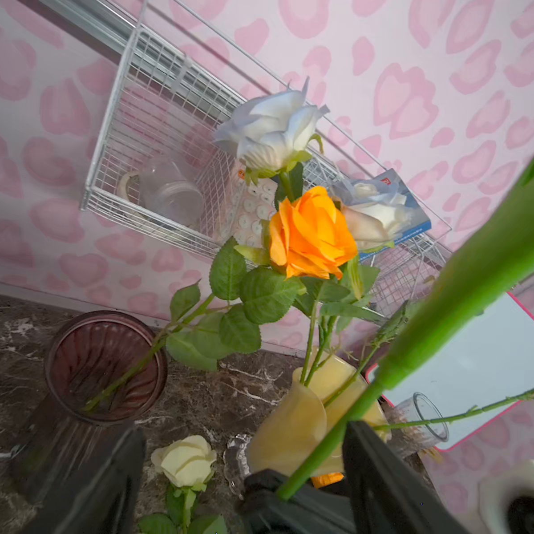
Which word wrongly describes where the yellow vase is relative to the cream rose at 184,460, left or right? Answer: left
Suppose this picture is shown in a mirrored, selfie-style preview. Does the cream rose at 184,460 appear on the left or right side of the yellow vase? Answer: right
